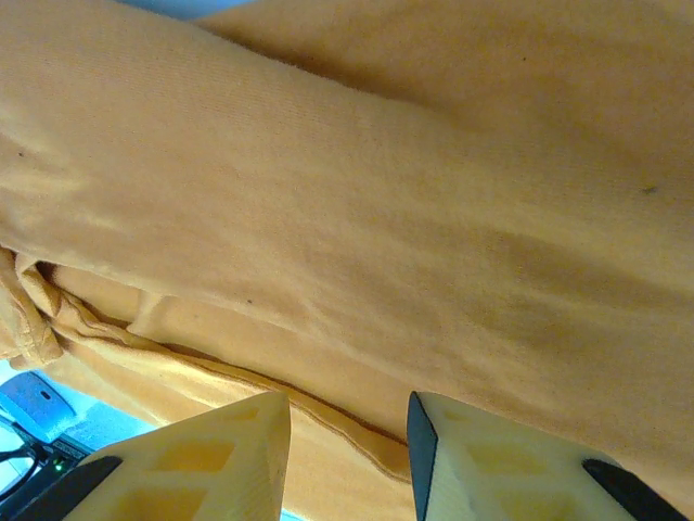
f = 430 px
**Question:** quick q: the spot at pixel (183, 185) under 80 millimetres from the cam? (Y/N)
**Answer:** N.

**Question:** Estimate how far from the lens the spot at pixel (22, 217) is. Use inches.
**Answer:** 6.6 inches.

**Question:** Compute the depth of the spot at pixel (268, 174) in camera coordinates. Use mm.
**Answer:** 104 millimetres.

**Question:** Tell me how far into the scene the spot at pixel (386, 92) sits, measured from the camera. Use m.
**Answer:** 0.088 metres.

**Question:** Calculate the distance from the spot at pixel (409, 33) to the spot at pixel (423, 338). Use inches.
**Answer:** 3.0 inches.

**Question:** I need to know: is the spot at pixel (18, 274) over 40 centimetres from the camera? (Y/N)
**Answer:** N.

